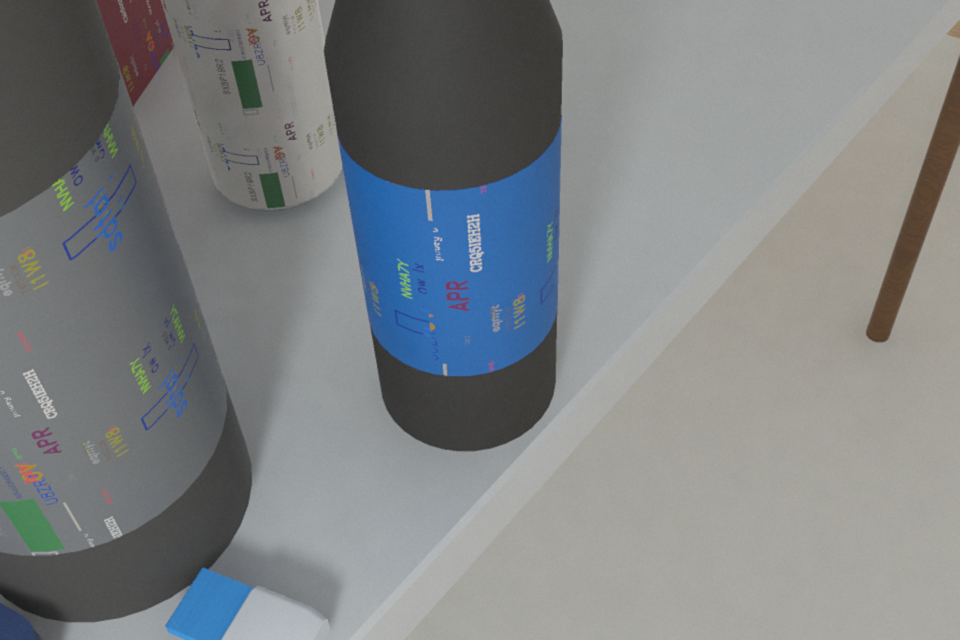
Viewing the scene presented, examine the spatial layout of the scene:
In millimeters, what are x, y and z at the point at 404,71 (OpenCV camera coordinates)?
(-17, -57, 262)

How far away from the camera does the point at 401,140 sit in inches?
10.78

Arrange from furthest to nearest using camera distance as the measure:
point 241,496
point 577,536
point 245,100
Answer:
point 577,536, point 245,100, point 241,496

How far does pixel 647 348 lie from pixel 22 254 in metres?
0.240

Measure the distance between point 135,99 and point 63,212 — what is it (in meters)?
0.276

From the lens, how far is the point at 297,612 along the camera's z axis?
325 millimetres

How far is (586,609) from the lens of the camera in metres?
1.165

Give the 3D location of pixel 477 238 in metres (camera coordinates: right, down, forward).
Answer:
(-0.001, -0.021, 0.298)

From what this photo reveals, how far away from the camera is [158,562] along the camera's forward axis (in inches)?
12.83

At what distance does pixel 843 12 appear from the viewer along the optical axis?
520mm

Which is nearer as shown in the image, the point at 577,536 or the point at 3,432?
the point at 3,432

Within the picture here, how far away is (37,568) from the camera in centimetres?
31.2

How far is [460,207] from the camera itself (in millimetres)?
288

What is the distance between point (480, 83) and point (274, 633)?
0.540ft

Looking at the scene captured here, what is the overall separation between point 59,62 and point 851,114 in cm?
35.8

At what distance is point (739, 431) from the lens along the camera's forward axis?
4.267ft

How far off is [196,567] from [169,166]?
19.2 centimetres

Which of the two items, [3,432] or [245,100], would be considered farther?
[245,100]

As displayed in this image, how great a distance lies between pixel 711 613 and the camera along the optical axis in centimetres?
115.7

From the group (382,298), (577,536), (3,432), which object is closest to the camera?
(3,432)

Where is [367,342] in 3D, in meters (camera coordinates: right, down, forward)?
(-0.040, 0.008, 0.403)

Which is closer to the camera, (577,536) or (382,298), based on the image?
(382,298)

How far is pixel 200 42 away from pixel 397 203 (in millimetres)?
137
